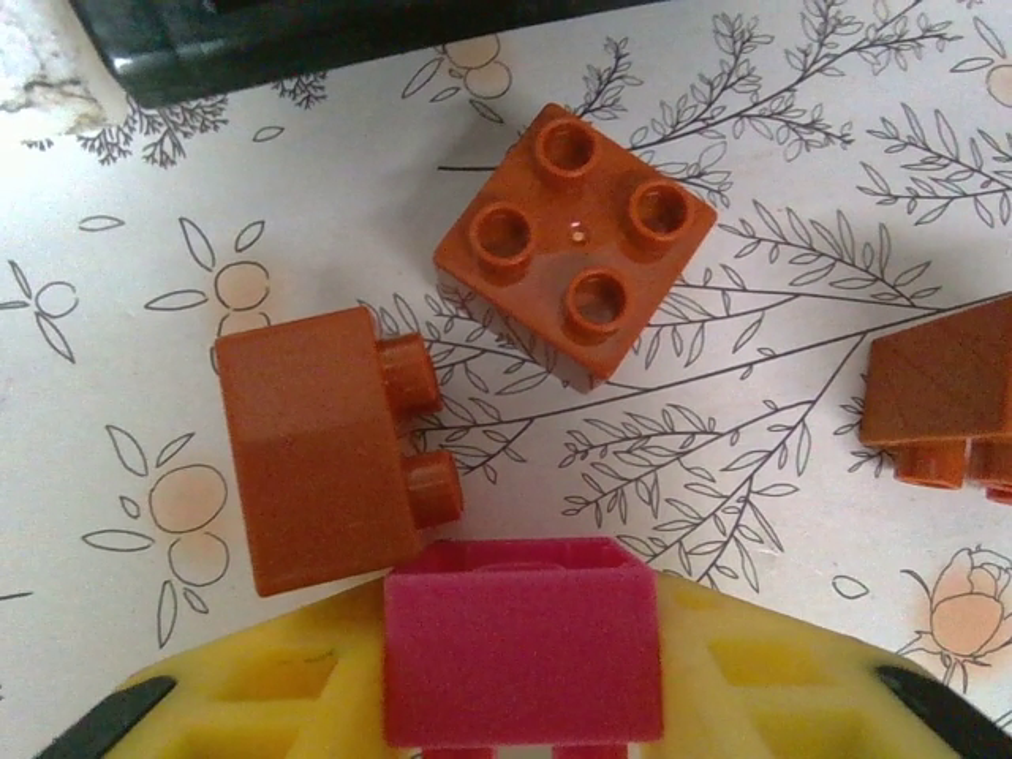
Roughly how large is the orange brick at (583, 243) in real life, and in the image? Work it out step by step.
Physical size: about 3.1 cm
Edge pixels: (489, 180), (663, 298)
Apparent size = sqrt((663 - 489)^2 + (298 - 180)^2) = 210 px
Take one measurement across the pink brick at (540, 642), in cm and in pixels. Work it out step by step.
Physical size: about 3.0 cm
Edge pixels: (387, 644), (659, 641)
Apparent size = sqrt((659 - 387)^2 + (644 - 641)^2) = 272 px
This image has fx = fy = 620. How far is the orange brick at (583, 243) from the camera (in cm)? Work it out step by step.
Depth = focal length * physical size / apparent size = 620 * 3.1 / 210 = 9.2 cm
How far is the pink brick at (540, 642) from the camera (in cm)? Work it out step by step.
Depth = focal length * physical size / apparent size = 620 * 3.0 / 272 = 6.8 cm
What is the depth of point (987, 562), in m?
0.105
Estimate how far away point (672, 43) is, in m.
0.117
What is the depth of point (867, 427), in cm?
10.5
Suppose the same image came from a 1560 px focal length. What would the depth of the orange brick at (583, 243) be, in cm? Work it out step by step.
Depth = focal length * physical size / apparent size = 1560 * 3.1 / 210 = 23.0 cm
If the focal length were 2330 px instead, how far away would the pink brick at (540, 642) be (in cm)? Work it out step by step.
Depth = focal length * physical size / apparent size = 2330 * 3.0 / 272 = 25.7 cm
